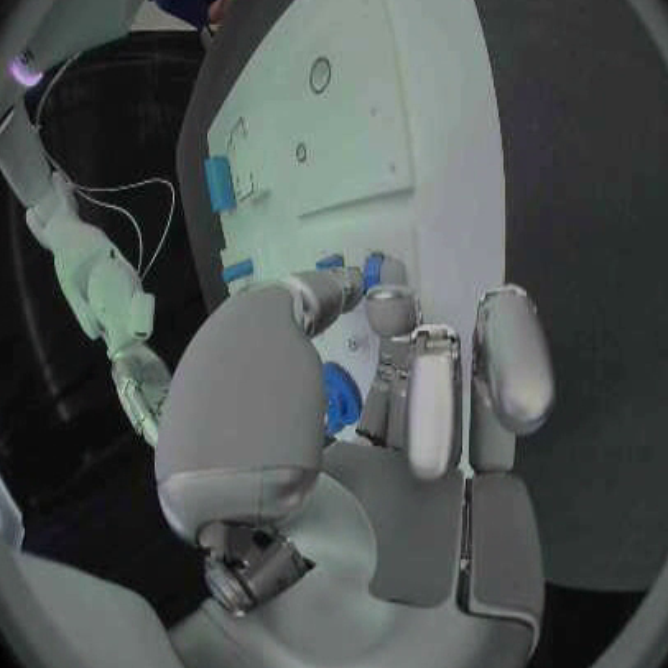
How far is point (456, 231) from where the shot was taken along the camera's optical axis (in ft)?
0.343

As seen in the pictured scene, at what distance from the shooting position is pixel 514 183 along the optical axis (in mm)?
75

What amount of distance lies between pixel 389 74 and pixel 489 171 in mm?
71

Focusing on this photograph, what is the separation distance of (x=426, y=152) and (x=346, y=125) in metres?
0.055

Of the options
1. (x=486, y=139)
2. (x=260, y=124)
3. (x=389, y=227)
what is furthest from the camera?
(x=260, y=124)

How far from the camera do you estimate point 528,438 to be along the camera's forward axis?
107 millimetres

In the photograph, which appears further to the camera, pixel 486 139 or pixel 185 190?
pixel 185 190

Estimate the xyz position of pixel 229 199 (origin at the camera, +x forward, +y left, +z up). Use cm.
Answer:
(25.4, 14.0, 13.9)

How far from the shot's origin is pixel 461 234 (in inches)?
4.07

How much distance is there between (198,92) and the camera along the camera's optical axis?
0.274m

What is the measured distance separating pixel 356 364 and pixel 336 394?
0.031 m

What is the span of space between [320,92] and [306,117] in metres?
0.019

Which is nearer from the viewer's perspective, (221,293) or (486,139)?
(486,139)

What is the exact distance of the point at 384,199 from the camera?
0.420ft

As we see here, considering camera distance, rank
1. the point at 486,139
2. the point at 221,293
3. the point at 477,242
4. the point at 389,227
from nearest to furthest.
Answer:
the point at 486,139 → the point at 477,242 → the point at 389,227 → the point at 221,293

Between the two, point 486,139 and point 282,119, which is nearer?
point 486,139

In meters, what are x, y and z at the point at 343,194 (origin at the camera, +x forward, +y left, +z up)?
(0.140, -0.006, 0.076)

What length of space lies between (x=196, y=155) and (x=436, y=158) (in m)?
0.467

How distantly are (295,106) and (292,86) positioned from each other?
0.051 feet

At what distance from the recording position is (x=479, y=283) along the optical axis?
105 mm

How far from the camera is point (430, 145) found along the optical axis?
96 mm

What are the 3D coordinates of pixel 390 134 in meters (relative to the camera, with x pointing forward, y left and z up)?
(0.103, -0.031, 0.090)

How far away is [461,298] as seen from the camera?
11.6 cm
